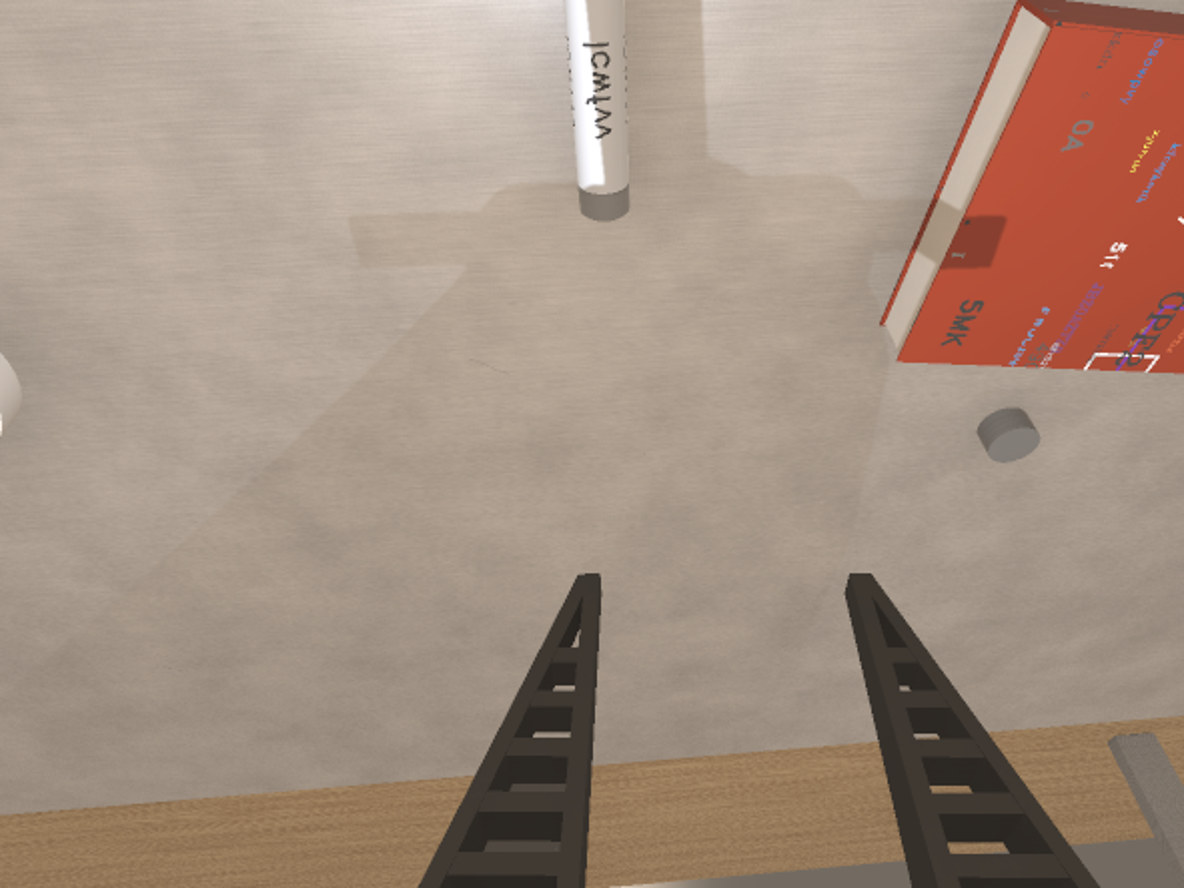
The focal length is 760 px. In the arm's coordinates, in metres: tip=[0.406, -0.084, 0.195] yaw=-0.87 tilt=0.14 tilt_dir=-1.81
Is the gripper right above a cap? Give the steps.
Cap: pixel (1008, 435)
Where the gripper would land: (627, 46)
Error right in the picture ≈ 0.186 m
Error up in the picture ≈ -0.188 m
Picture right, in the arm's axes = (cos(yaw), sin(yaw)) = (cos(-0.87), sin(-0.87)) = (0.645, -0.764)
Picture up, in the arm's axes = (-sin(yaw), cos(yaw)) = (0.764, 0.645)
Move = error right · picture right + error up · picture up = 0.186 · (0.645, -0.764) + (-0.188) · (0.764, 0.645) = (-0.024, -0.263) m
Target = tip + move = (0.406, -0.084) + (-0.024, -0.263) = (0.382, -0.347) m
Length of the move = √((-0.024)² + (-0.263)²) = 0.264 m
Lined up (within 0.02 m)? 0.264 ≥ 0.02, so no
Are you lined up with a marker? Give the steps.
Marker: pixel (598, 77)
Where the gripper would land: (627, 46)
Error right in the picture ≈ -0.011 m
Error up in the picture ≈ -0.002 m
Picture right, in the arm's axes = (cos(yaw), sin(yaw)) = (cos(-0.87), sin(-0.87)) = (0.645, -0.764)
Picture up, in the arm's axes = (-sin(yaw), cos(yaw)) = (0.764, 0.645)
Move = error right · picture right + error up · picture up = -0.011 · (0.645, -0.764) + (-0.002) · (0.764, 0.645) = (-0.009, 0.007) m
Target = tip + move = (0.406, -0.084) + (-0.009, 0.007) = (0.397, -0.077) m
Length of the move = √((-0.009)² + 0.007²) = 0.011 m
Lined up (within 0.02 m)? 0.011 < 0.02, so yes
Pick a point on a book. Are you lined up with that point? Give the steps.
Book: pixel (1108, 201)
Where the gripper would land: (627, 46)
Error right in the picture ≈ 0.171 m
Error up in the picture ≈ -0.051 m
Picture right, in the arm's axes = (cos(yaw), sin(yaw)) = (cos(-0.87), sin(-0.87)) = (0.645, -0.764)
Picture up, in the arm's axes = (-sin(yaw), cos(yaw)) = (0.764, 0.645)
Move = error right · picture right + error up · picture up = 0.171 · (0.645, -0.764) + (-0.051) · (0.764, 0.645) = (0.071, -0.164) m
Target = tip + move = (0.406, -0.084) + (0.071, -0.164) = (0.477, -0.248) m
Length of the move = √(0.071² + (-0.164)²) = 0.179 m
Lined up (within 0.02 m)? 0.179 ≥ 0.02, so no
